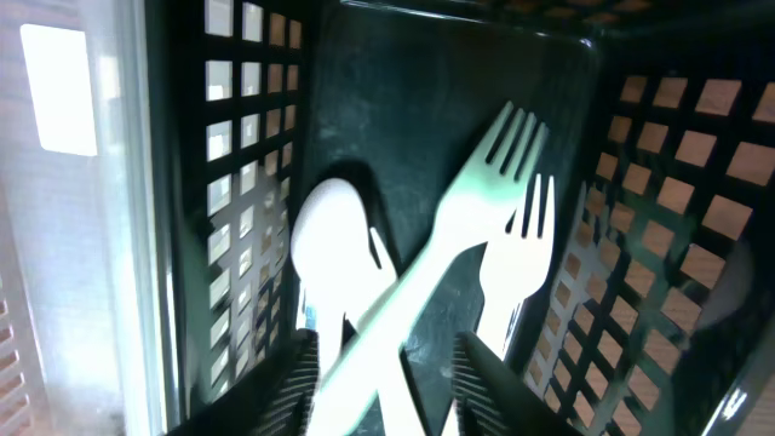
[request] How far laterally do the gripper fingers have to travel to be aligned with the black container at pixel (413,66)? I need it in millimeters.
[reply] 10 mm right
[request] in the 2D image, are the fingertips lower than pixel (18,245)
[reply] yes
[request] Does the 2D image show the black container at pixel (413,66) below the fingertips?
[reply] no
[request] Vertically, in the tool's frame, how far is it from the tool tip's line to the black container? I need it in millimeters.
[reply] 62 mm up
